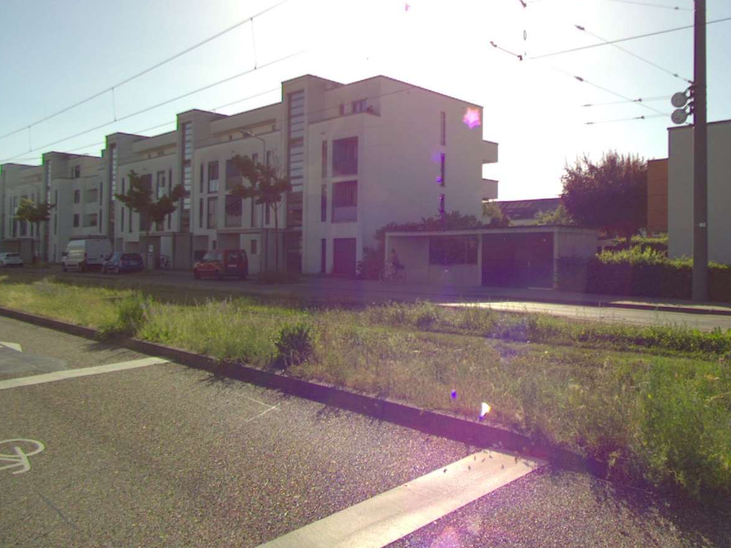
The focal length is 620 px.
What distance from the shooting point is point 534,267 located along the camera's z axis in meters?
24.7

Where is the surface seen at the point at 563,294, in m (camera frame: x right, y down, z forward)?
(7.73, 0.79, 23.40)

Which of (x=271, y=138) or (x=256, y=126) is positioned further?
(x=256, y=126)

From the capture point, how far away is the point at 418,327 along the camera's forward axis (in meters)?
12.0

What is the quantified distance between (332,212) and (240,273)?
25.1ft

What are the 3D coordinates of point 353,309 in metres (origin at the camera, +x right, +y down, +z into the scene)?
(-0.29, 0.93, 16.84)

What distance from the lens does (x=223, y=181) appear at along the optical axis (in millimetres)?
49562

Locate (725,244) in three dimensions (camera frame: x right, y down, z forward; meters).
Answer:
(13.86, -1.06, 22.32)

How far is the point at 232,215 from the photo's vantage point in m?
50.1

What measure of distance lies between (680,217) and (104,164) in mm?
63613

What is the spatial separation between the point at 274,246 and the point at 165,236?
809 inches

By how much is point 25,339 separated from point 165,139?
5245 cm

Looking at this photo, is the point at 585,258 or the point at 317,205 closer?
the point at 585,258

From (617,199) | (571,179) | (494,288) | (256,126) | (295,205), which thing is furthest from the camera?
(256,126)

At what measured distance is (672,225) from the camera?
2383 centimetres

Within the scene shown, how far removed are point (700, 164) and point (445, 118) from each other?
25189mm

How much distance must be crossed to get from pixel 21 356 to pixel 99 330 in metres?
1.65

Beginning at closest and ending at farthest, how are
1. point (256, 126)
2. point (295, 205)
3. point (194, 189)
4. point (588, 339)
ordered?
point (588, 339) → point (295, 205) → point (256, 126) → point (194, 189)

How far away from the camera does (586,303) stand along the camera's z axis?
19713 millimetres

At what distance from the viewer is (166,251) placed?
2239 inches

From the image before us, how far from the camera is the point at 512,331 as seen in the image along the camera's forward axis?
10.6 meters

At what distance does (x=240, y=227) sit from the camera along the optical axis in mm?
47959

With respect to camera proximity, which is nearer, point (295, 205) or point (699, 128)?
point (699, 128)
